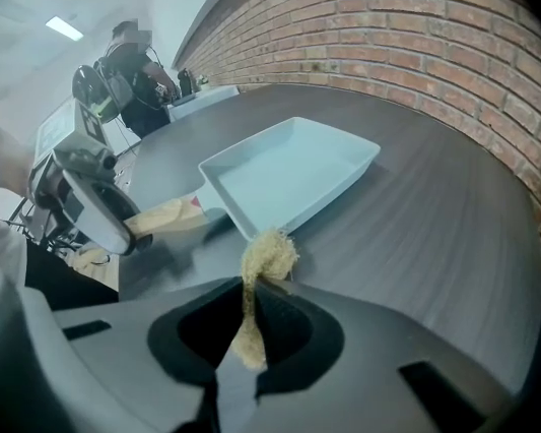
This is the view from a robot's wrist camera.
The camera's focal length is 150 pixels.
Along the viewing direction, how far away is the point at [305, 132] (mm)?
252 mm
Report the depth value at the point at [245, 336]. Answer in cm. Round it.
11 cm
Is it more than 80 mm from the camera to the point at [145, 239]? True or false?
true
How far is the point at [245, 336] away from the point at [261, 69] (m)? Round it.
1.16 m
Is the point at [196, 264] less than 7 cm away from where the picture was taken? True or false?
false
